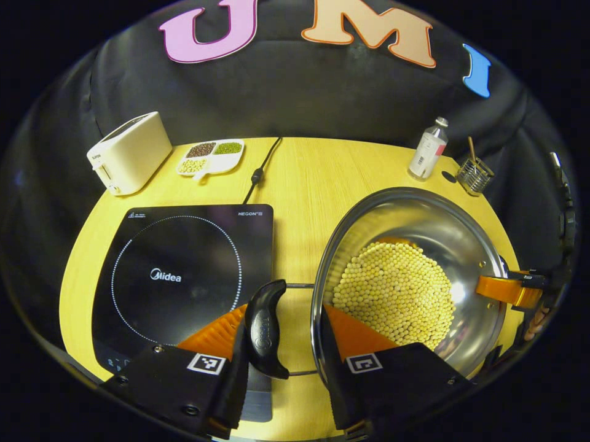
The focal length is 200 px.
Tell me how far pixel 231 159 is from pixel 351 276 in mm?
370

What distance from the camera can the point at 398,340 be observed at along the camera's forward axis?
0.467 ft

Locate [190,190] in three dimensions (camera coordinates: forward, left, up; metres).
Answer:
(0.357, 0.213, 0.071)

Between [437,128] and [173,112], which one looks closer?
[437,128]

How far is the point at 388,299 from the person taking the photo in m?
0.178

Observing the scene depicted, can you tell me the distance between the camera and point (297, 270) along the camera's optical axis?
10.21 inches

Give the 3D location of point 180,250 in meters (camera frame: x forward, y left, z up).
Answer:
(0.218, 0.146, -0.042)

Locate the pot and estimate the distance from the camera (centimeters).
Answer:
(408,283), 18.9 centimeters

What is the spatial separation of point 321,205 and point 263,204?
0.113 m

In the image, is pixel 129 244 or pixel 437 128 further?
pixel 437 128

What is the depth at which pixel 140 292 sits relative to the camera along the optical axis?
172 millimetres

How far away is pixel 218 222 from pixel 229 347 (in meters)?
0.199

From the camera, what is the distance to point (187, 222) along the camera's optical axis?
0.248 m

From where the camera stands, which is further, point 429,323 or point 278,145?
point 278,145

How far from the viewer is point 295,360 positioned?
173 mm

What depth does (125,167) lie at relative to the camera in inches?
11.21

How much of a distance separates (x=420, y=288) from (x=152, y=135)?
0.624 m

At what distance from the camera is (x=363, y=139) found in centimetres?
50.7
